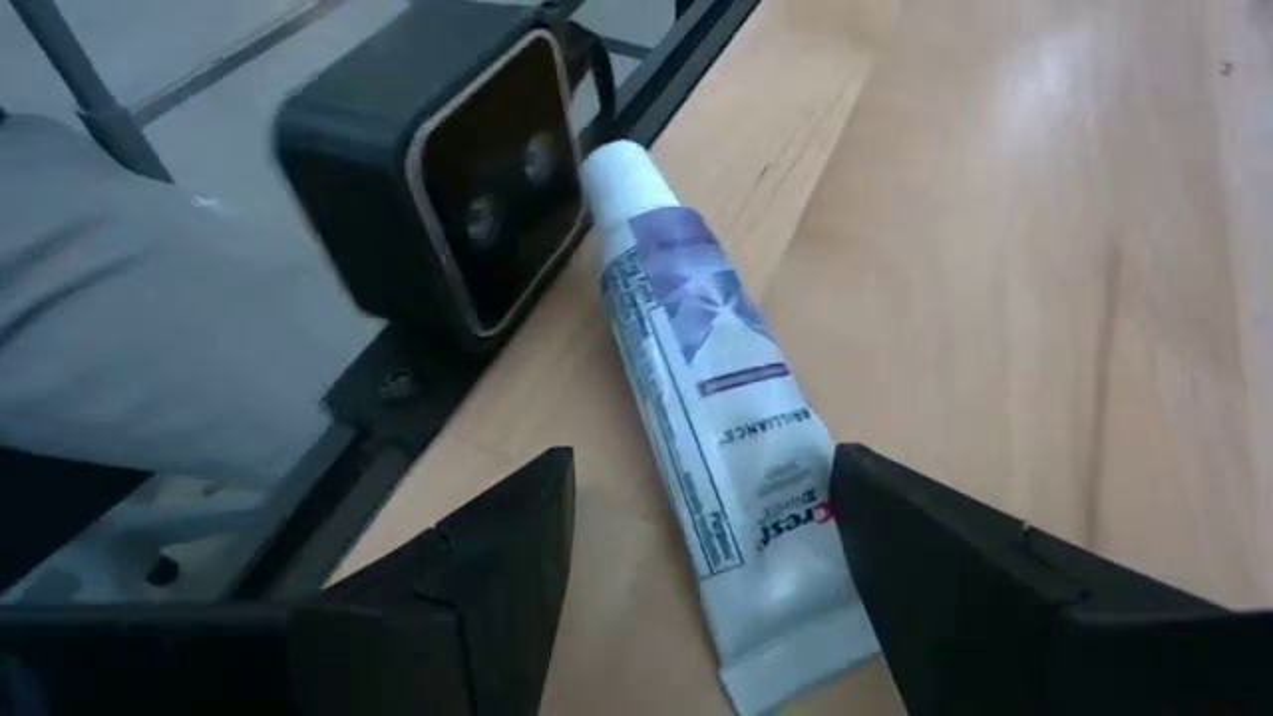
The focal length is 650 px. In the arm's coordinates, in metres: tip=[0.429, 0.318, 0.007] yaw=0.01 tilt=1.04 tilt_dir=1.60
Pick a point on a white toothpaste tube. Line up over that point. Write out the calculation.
White toothpaste tube: at (701, 420)
Where the gripper would land: (701, 472)
Gap right in the picture ≈ -0.001 m
Gap up in the picture ≈ 0.001 m
Picture right, in the arm's axes = (cos(yaw), sin(yaw)) = (cos(0.01), sin(0.01)) = (1.000, 0.010)
Picture up, in the arm's axes = (-sin(yaw), cos(yaw)) = (-0.010, 1.000)
Move = gap right × picture right + gap up × picture up = -0.001 × (1.000, 0.010) + 0.001 × (-0.010, 1.000) = (-0.001, 0.001) m
Target = tip + move = (0.429, 0.318) + (-0.001, 0.001) = (0.428, 0.319) m
Length of the move = √((-0.001)² + 0.001²) = 0.001 m
Lined up before moving (within 0.02 m)? 0.001 < 0.02, so yes
